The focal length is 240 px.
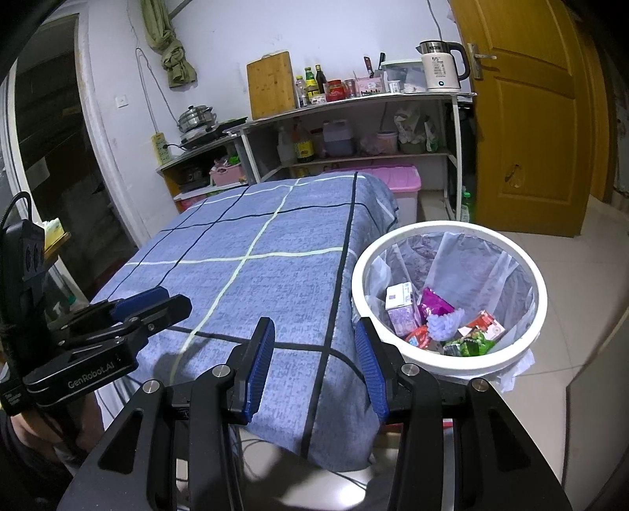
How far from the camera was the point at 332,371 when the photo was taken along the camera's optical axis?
0.20 m

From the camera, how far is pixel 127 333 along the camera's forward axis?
11.0 cm

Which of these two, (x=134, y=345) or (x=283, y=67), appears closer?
(x=134, y=345)

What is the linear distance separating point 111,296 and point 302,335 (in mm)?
459

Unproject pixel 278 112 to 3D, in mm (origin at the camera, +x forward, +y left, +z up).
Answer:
(1253, 206, 925)

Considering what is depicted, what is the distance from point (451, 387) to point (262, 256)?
33.1 cm

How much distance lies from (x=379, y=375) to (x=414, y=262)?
312 mm

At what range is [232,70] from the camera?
1.20 metres

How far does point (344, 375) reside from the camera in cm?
20.8

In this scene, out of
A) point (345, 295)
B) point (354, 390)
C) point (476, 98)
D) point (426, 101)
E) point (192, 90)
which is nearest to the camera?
point (354, 390)

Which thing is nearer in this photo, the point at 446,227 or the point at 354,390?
the point at 354,390

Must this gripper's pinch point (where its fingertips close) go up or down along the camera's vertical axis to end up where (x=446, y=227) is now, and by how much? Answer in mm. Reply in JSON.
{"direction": "up", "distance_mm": 93}

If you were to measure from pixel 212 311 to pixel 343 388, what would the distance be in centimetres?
18.9

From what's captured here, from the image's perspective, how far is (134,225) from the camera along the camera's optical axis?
1240 millimetres

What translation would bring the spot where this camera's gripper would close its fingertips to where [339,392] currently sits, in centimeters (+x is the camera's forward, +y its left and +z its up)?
(6.5, -2.3, -7.7)

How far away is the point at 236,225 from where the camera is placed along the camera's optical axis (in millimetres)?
496

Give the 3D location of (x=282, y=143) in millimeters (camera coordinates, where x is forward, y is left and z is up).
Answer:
(1295, 177, 715)

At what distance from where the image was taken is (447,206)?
49.19 inches

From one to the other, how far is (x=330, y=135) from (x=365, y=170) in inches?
11.30

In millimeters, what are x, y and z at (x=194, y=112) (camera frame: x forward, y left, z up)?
(1297, 824, 1065)

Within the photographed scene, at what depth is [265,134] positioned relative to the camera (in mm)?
1256

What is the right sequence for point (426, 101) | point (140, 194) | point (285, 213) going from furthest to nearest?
point (140, 194)
point (426, 101)
point (285, 213)

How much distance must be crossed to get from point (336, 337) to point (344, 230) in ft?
0.61

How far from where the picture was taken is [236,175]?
1.19 m

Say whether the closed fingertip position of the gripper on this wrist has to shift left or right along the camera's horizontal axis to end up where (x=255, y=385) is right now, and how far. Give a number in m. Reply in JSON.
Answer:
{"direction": "left", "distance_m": 0.022}

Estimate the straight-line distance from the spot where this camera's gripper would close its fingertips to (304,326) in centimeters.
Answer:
11.3

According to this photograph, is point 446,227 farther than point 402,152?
No
